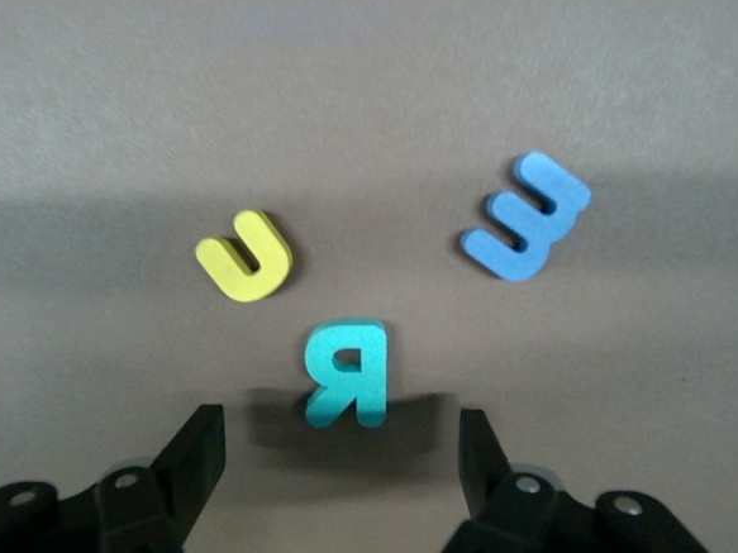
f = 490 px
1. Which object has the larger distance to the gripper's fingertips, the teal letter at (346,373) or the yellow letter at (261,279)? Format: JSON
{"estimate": "yellow letter"}
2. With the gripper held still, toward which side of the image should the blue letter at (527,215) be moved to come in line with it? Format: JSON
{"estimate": "left"}
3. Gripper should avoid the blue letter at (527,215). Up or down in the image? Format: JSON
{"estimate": "down"}
